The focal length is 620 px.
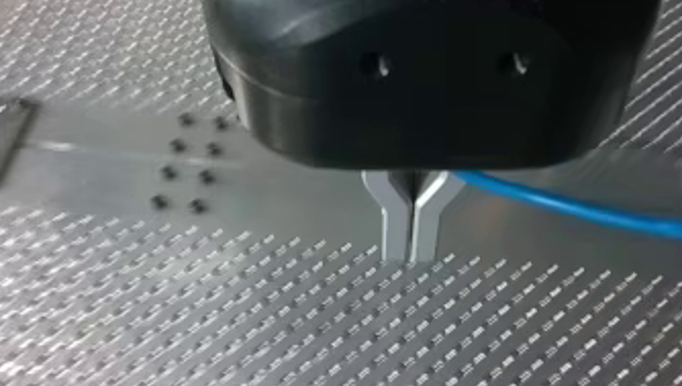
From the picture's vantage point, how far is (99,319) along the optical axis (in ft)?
1.432

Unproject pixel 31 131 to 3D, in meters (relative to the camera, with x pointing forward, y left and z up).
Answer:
(0.536, 0.260, 0.051)

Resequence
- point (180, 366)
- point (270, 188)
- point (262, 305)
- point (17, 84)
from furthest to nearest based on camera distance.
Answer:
point (17, 84) > point (270, 188) > point (262, 305) > point (180, 366)

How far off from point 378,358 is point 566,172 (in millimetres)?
238

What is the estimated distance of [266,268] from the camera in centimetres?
46.4

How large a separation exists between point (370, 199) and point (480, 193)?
0.304 feet

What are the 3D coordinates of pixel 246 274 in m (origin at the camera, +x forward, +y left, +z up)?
(0.464, 0.071, -0.061)

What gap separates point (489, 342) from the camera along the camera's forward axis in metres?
0.434

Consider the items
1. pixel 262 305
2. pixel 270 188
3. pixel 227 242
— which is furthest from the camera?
pixel 270 188

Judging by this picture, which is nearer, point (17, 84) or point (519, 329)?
point (519, 329)

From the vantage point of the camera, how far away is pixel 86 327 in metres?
0.433

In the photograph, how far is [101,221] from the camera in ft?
1.589

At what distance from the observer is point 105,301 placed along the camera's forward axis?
1.461 feet

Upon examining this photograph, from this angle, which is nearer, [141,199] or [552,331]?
[552,331]

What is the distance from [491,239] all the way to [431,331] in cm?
9.6

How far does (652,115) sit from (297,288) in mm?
372

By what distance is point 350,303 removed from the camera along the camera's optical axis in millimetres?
449

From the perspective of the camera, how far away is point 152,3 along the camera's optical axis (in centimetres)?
64.5

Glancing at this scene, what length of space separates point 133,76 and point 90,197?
138 millimetres

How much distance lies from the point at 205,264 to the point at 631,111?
1.348ft

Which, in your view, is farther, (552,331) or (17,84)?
(17,84)

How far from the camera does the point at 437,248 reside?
1.572 feet

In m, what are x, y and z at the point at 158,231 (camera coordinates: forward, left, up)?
(0.482, 0.140, -0.030)
